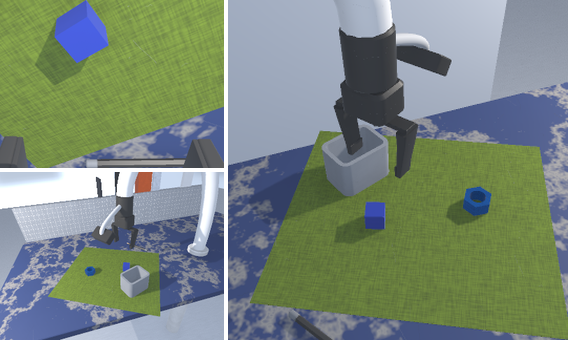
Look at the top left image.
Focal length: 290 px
Seen from the camera, of point column 170, row 91 and point column 175, row 15 the further one is point column 170, row 91.
Compared with the cube at column 81, row 31, point column 51, row 57 is farther from the lens by 4 centimeters.
The pencil at column 135, row 162 lies at roughly 34 centimeters from the camera.
The z-distance from the camera to point column 28, row 139 is 31 centimeters.
Point column 119, row 33 has a depth from the camera of 24 centimeters.
